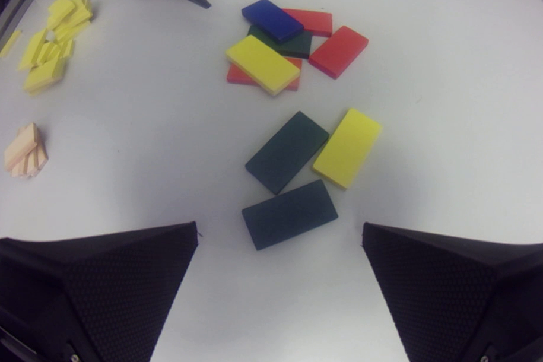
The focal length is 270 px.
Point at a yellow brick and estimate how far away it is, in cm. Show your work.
Position in the image: (347, 146)
Edges: (330, 137), (365, 158)
Size in the image = √((365 - 330)² + (158 - 137)²) = 41 px
Physical size ≈ 2.1 cm
Depth = focal length · physical size / size in the image = 270 · 2.1 / 41 = 13.8 cm
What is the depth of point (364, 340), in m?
0.110
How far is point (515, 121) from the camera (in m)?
0.153
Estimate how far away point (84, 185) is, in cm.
13.4
